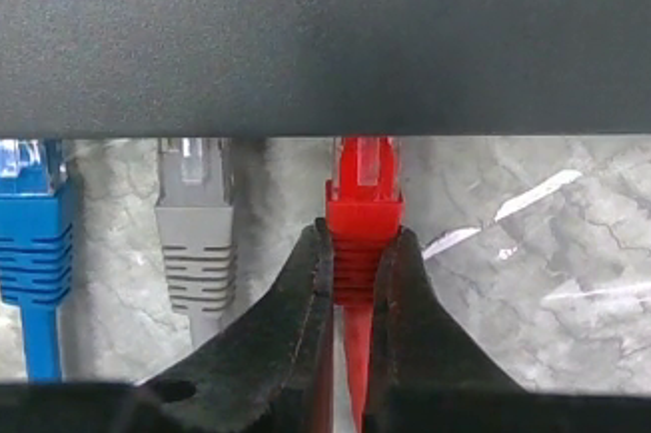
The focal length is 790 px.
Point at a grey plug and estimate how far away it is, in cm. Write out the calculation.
Location: (192, 214)
Edges: (160, 240), (232, 240)
Apparent span = 232 - 160 = 72 px
True span ≈ 1.2 cm
Depth = focal length × true span / apparent span = 790 × 1.2 / 72 = 13.2 cm
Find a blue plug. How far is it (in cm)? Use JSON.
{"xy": [26, 214], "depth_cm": 13.1}
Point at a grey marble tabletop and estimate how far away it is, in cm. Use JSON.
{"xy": [632, 254], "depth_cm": 16.1}
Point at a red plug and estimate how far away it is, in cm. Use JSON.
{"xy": [366, 198], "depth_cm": 13.5}
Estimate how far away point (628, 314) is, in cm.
16.5
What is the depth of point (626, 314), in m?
0.165
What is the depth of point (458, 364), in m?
0.084
